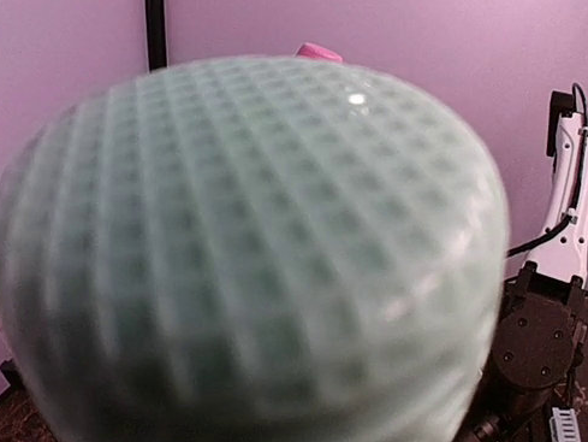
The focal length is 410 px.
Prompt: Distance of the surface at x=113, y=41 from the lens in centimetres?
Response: 67.8cm

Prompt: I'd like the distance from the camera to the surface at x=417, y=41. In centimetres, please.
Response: 67.3cm

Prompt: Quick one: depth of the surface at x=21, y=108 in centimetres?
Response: 51.0cm

